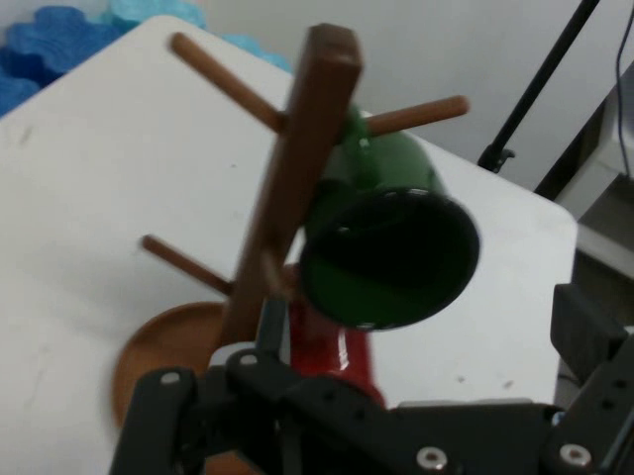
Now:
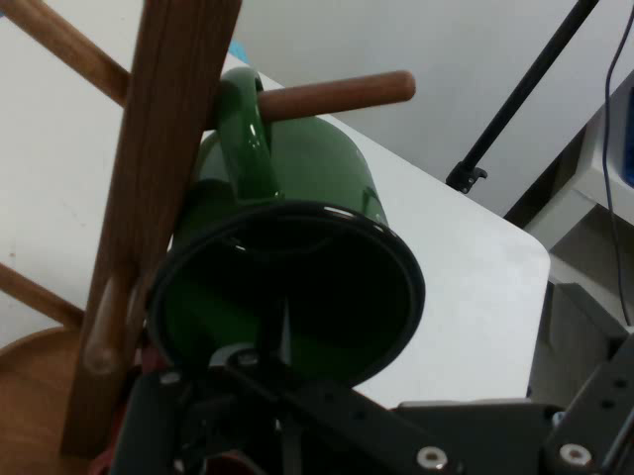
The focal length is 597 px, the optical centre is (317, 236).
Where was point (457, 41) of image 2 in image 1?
[478, 32]
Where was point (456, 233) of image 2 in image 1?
[492, 208]
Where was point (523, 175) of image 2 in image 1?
[548, 151]
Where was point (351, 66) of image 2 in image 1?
[380, 63]
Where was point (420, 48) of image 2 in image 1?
[444, 42]
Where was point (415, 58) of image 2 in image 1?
[440, 51]
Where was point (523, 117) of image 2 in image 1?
[545, 97]
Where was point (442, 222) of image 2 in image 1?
[479, 200]
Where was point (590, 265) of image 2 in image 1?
[619, 232]
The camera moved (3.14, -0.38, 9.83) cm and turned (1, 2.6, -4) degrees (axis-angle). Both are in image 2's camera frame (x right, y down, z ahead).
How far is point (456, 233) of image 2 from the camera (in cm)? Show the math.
Same point in image 1: (492, 208)
Lens distortion: small
Corrected for the turn = (492, 208) rotated by (-1, -2.6, 4) degrees = (464, 230)
Parallax in x = 464 - 456 = 8 px, too small to triangulate
Estimated depth ≈ 56.4 cm
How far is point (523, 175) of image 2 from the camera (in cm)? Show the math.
Same point in image 1: (548, 151)
Lens distortion: small
Corrected for the turn = (548, 151) rotated by (-1, -2.6, 4) degrees = (522, 178)
Parallax in y = 178 - 175 = 3 px, too small to triangulate
Estimated depth ≈ 110.3 cm
